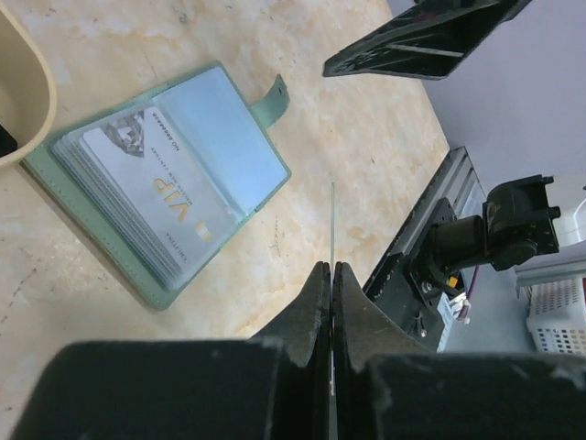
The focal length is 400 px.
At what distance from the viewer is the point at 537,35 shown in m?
0.59

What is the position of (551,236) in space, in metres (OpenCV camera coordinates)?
(0.268, 0.017, 0.383)

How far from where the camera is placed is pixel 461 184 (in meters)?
0.66

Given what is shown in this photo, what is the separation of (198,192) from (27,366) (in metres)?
0.12

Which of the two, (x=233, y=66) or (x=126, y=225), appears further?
(x=233, y=66)

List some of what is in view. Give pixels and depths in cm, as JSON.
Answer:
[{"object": "sage-green folding card holder", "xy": [226, 150], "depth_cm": 27.9}, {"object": "shiny silver-grey plastic card", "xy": [153, 183], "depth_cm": 22.4}, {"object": "tan oval plastic tray", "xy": [38, 78], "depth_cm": 17.3}, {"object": "beige marbled desk", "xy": [349, 119], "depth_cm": 43.4}]

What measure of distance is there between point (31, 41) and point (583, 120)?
2.422ft

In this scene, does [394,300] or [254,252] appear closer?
[254,252]

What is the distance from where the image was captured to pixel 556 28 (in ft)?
1.88

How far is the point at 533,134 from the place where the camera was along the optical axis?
65.6 centimetres

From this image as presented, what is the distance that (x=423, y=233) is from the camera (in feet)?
1.60

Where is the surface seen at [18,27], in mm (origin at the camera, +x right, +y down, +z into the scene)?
(-109, -77, 168)

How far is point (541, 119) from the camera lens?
2.094ft

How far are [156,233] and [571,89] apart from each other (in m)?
0.69

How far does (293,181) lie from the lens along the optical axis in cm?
33.7

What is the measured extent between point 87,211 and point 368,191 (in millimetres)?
290

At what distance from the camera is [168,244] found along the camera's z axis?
22.1 cm

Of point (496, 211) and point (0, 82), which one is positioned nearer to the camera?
point (0, 82)
